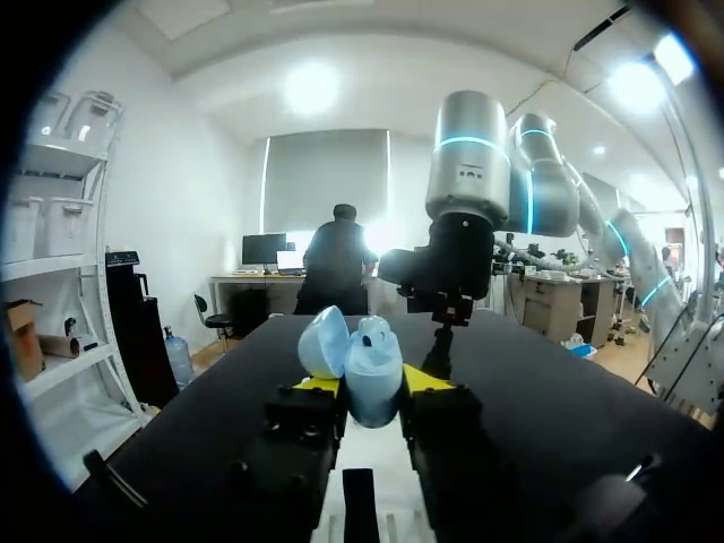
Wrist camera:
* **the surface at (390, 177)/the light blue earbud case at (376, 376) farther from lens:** The surface at (390, 177).
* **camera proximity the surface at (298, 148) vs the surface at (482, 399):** The surface at (482, 399).
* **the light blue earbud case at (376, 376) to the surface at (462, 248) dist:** 15.6 centimetres.
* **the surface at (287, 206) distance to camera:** 262.3 centimetres.
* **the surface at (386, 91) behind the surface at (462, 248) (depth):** 154.3 centimetres.
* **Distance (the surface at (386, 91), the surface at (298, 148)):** 134.3 centimetres.
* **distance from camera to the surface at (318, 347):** 9.9 centimetres.
